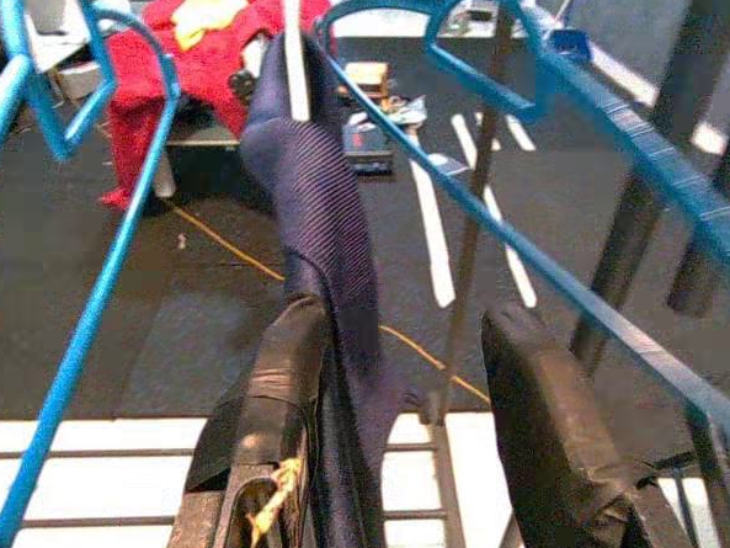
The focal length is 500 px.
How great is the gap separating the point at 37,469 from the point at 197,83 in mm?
1136

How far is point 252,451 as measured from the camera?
0.208ft

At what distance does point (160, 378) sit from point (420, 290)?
585 millimetres

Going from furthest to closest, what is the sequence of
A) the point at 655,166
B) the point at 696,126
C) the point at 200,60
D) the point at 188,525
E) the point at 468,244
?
1. the point at 200,60
2. the point at 468,244
3. the point at 696,126
4. the point at 655,166
5. the point at 188,525

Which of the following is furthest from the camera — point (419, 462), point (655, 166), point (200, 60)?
point (200, 60)

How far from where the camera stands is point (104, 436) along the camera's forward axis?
0.875 meters

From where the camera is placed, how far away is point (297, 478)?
6.4 cm

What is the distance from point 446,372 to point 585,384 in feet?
2.296

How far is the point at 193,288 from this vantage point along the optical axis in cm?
114.7

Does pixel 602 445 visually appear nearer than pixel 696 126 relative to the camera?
Yes

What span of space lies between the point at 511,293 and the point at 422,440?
43.2cm

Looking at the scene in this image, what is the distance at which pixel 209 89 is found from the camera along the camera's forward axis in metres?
1.106

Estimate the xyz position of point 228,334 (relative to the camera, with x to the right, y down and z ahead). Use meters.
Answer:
(-0.290, 0.128, 1.054)

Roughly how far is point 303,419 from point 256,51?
1.178 m

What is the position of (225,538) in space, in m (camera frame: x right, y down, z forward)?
(-0.016, 0.030, 0.056)

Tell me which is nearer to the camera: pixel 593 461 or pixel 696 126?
pixel 593 461

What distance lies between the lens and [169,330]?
105.3 cm

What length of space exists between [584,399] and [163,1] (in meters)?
1.502

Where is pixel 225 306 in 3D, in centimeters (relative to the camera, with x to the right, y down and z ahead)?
(-31.1, 7.2, 111.3)

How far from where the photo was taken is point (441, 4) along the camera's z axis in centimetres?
19.1

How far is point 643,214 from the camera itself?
181mm

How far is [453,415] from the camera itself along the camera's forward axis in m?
0.909

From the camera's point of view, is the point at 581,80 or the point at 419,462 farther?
the point at 419,462
